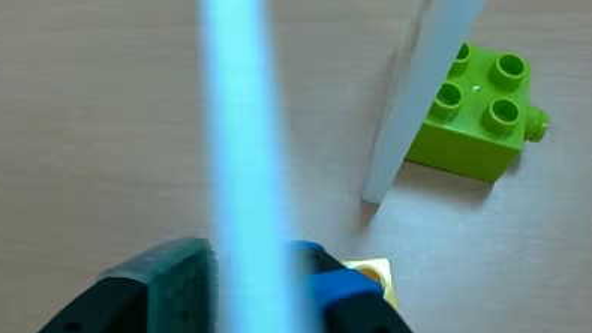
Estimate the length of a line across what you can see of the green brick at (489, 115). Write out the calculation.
Actual span ~ 3.8 cm
Endpoints: (459, 174), (519, 57)
Span in the image = sqrt((519 - 459)**2 + (174 - 57)**2) = 131 px
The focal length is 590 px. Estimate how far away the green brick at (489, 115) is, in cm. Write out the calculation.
Distance = focal length * actual span / span in the image = 590 * 3.8 / 131 = 17.1 cm
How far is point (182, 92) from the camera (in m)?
0.19
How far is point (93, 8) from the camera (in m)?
0.20
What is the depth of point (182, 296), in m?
0.12
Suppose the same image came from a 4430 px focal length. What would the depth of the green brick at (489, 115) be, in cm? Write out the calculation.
Distance = focal length * actual span / span in the image = 4430 * 3.8 / 131 = 128.5 cm
